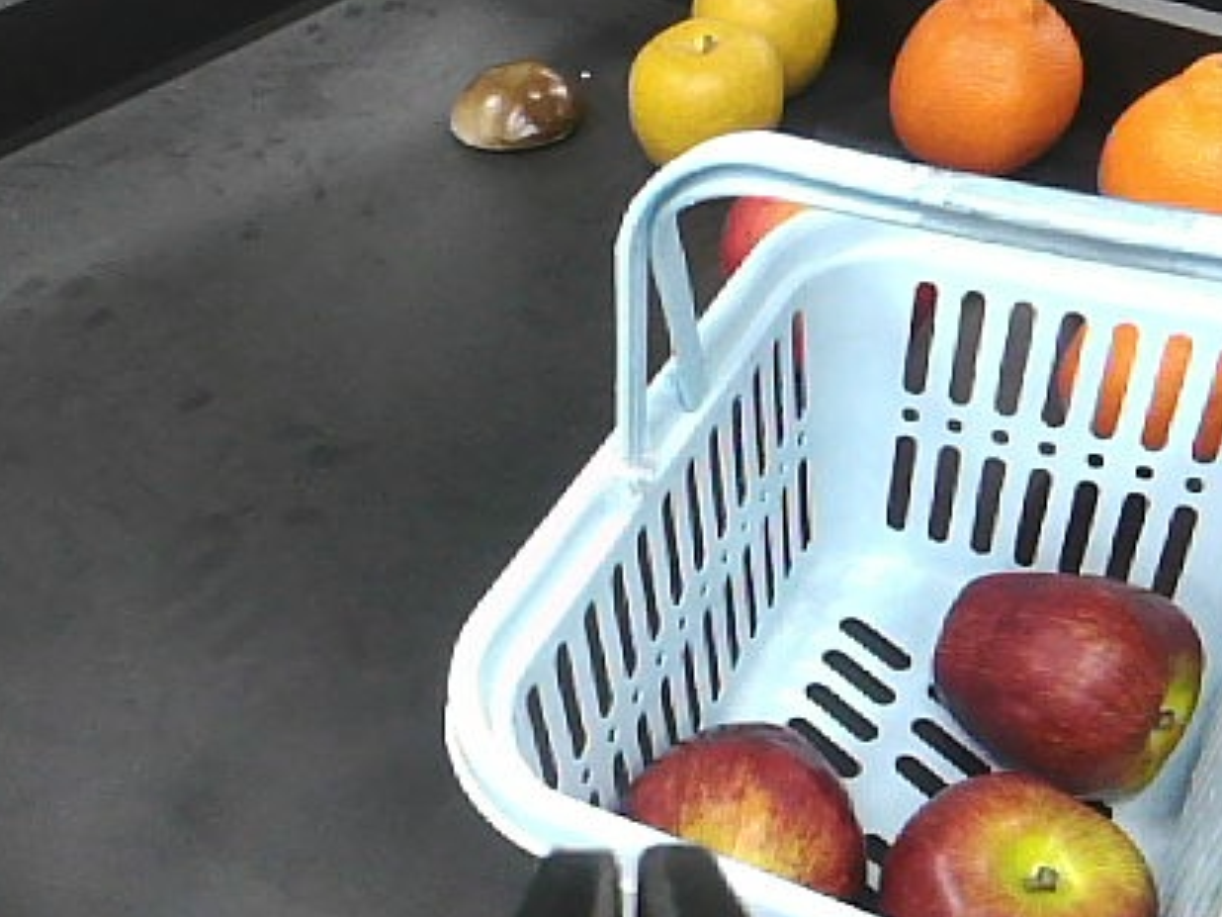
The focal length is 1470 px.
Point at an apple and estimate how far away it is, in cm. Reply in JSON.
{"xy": [1009, 871], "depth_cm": 39.2}
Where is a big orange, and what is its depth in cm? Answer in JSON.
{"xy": [989, 69], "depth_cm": 69.4}
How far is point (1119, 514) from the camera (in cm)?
51.6
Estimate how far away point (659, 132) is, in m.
0.75
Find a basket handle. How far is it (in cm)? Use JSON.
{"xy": [757, 161], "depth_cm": 33.1}
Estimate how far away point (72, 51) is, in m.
0.88
